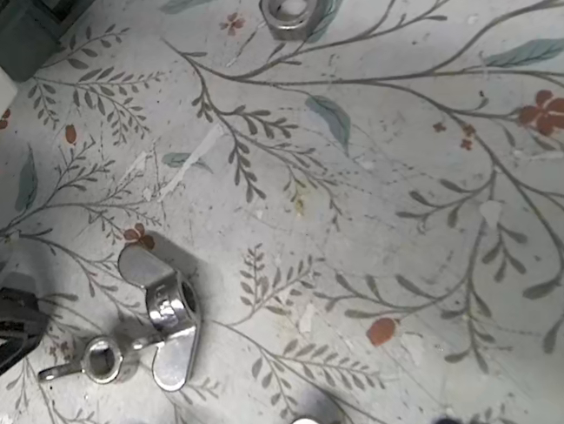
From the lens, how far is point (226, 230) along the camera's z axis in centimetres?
25.2

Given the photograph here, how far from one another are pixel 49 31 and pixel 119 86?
4.3cm

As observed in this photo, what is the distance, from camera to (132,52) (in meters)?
0.27

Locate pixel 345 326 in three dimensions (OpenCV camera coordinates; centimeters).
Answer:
(2.0, 3.8, 23.9)

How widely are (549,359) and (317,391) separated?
0.247 feet

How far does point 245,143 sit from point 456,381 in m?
0.11

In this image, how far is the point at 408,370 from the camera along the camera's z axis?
0.23m

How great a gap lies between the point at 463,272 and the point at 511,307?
17 mm

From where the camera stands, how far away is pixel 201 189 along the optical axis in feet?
0.84

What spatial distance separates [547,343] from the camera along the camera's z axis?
0.751ft

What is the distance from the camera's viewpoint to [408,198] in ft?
0.79

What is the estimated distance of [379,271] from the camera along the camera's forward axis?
24.0cm

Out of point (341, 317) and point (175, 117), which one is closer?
point (341, 317)

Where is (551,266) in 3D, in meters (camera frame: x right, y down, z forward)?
(0.086, 0.014, 0.232)

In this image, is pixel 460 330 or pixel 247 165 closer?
pixel 460 330

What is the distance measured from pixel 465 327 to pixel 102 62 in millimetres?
186

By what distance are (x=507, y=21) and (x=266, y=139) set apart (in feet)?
0.33

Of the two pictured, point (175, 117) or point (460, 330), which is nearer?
point (460, 330)

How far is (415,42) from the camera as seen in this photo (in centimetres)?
25.0

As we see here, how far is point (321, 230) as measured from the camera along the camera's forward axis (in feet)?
0.81

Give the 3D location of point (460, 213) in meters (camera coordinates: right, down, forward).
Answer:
(0.061, -0.002, 0.239)
